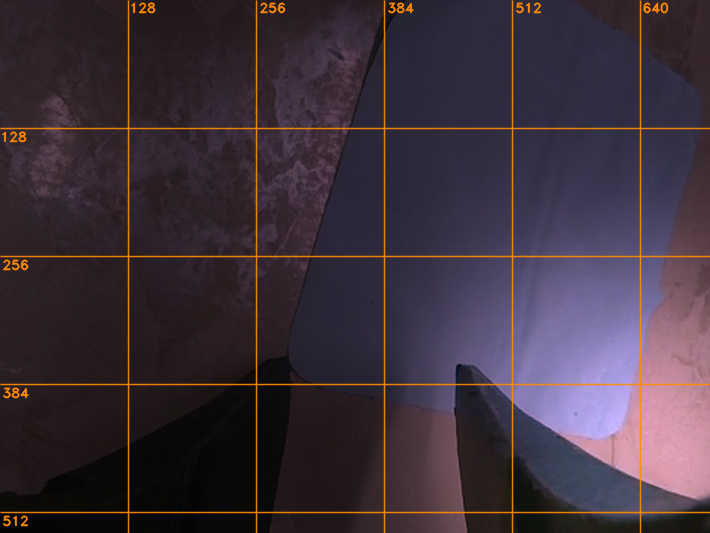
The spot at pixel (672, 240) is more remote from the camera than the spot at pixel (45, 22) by 79 millimeters.
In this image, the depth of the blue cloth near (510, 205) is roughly 179 millimeters.
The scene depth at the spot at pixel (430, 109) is 166 millimeters.
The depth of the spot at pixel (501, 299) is 180 millimeters.
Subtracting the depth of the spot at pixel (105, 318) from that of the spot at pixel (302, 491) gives 21 millimeters.
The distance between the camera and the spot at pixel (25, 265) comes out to 131 millimeters.
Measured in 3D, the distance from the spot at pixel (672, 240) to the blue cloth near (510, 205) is 80 millimeters.
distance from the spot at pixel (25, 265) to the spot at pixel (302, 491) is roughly 90 millimeters
